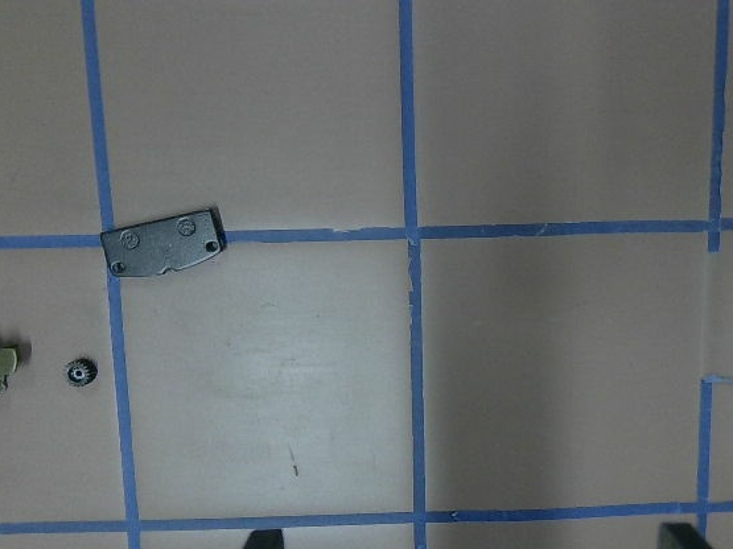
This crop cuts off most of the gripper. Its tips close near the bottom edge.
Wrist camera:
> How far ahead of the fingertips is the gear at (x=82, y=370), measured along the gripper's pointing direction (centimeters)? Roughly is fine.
33 centimeters
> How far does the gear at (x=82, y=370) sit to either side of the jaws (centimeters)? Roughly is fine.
28 centimeters left
